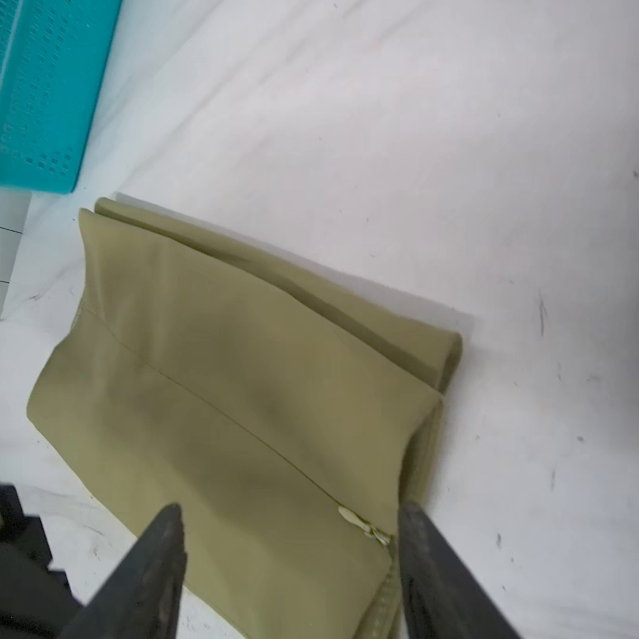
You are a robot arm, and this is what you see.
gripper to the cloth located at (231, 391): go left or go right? Left
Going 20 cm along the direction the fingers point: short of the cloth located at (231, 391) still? No
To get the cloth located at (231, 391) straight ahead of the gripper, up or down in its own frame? Down
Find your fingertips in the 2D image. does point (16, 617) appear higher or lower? Lower
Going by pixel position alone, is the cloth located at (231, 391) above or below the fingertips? Above
